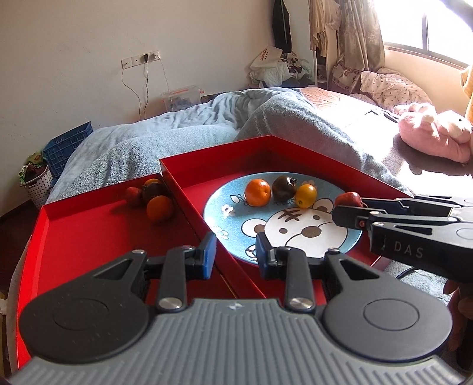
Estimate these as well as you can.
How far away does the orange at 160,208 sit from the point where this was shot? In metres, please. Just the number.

0.297

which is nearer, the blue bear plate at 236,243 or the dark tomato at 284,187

blue bear plate

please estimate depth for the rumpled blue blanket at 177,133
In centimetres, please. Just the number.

54.0

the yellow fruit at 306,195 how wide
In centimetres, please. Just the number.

3.2

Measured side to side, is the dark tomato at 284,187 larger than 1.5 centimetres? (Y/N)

Y

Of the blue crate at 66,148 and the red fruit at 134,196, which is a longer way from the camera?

blue crate

